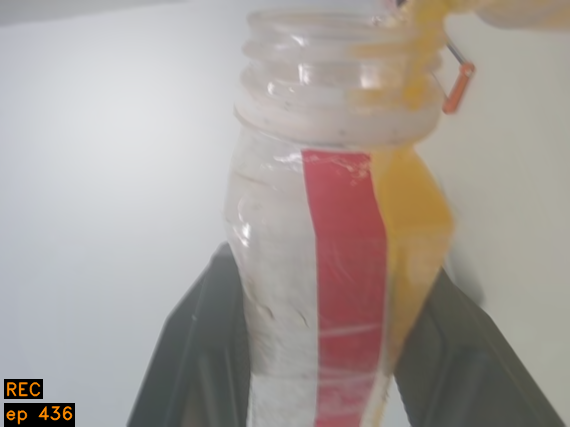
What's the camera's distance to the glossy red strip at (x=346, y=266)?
About 6.2 centimetres

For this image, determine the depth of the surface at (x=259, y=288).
About 6.8 centimetres

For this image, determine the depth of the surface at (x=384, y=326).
About 6.9 centimetres

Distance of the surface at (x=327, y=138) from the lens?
About 6.4 centimetres

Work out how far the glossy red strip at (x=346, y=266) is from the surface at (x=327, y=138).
About 2.3 centimetres

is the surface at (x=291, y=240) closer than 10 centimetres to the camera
Yes

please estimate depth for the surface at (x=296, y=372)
About 7.6 centimetres

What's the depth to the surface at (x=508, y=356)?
About 6.1 centimetres

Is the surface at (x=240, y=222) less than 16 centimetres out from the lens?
Yes

